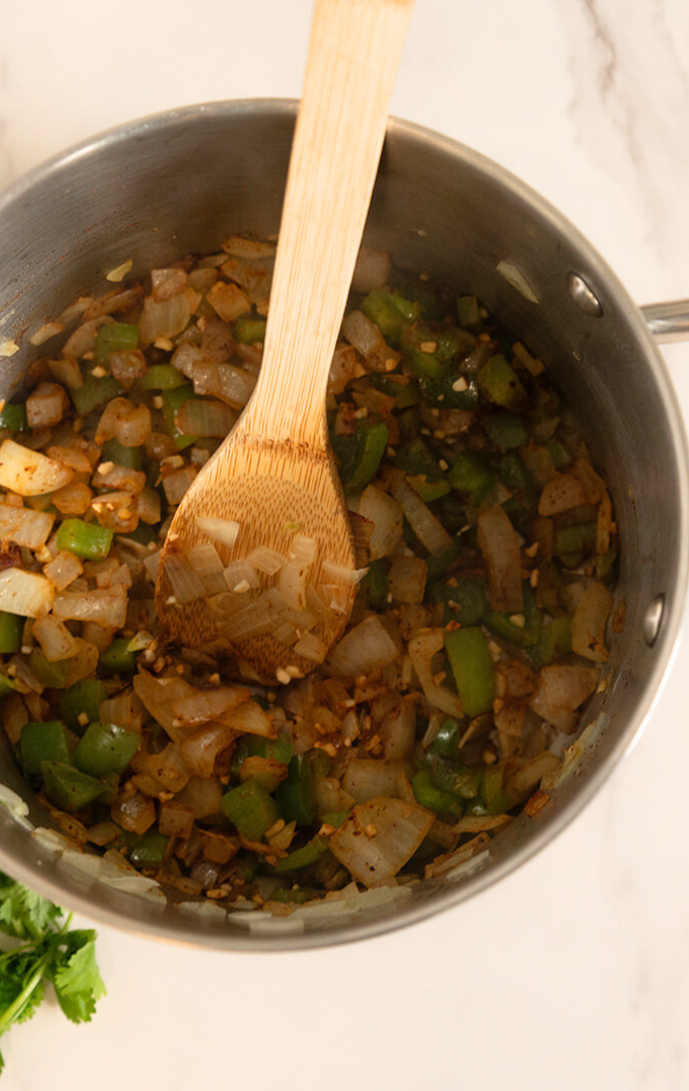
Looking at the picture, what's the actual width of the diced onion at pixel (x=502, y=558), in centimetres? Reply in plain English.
The diced onion at pixel (x=502, y=558) has a width of 1 cm.
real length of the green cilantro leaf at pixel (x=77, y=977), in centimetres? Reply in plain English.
The estimated length of the green cilantro leaf at pixel (x=77, y=977) is 3 cm.
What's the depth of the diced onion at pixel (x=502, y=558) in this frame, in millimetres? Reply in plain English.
The diced onion at pixel (x=502, y=558) is at a depth of 412 mm.
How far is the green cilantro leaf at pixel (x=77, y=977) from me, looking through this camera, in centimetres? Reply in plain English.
The green cilantro leaf at pixel (x=77, y=977) appears at a camera distance of 38 cm.
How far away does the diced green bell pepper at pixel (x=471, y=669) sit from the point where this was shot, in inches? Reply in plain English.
The range from the camera to the diced green bell pepper at pixel (x=471, y=669) is 16 in.
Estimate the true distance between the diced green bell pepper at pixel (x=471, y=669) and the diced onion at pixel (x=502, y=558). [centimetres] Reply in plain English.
Taking depth into account, the diced green bell pepper at pixel (x=471, y=669) and the diced onion at pixel (x=502, y=558) are 4 cm apart.
